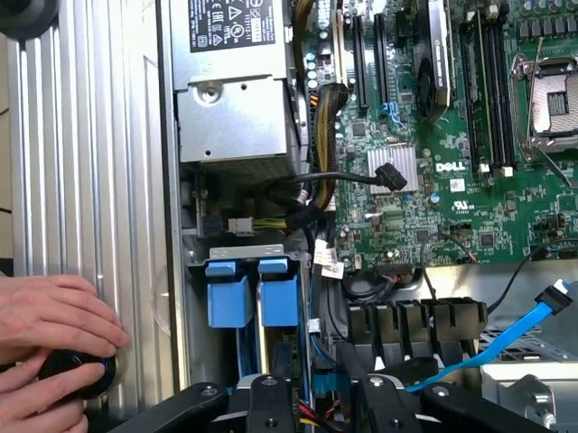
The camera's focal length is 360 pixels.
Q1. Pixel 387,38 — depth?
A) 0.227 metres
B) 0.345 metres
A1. B

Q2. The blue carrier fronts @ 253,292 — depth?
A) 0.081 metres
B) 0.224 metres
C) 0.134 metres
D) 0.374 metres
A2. B

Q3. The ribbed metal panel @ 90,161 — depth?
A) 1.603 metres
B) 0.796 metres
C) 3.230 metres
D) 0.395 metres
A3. D

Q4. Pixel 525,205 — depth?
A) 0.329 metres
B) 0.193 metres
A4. A

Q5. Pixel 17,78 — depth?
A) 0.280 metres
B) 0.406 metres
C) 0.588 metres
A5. B

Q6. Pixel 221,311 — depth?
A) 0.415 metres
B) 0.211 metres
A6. B

